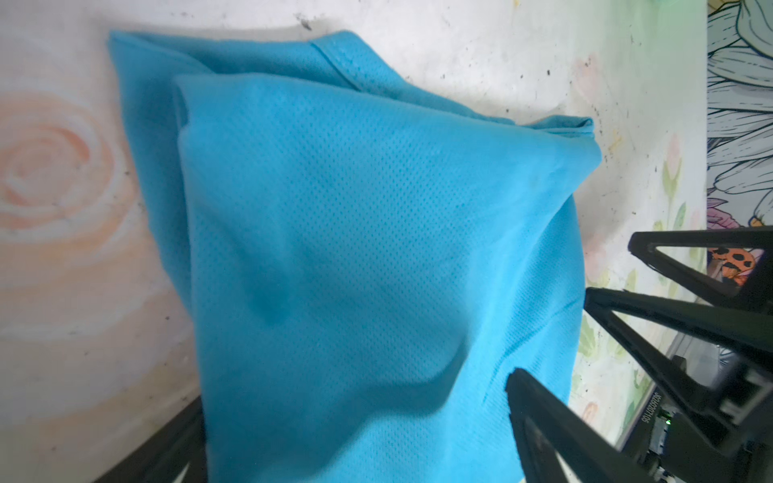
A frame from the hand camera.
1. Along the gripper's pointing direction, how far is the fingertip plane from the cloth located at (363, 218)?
0.015 m
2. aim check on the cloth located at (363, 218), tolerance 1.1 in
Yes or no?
no
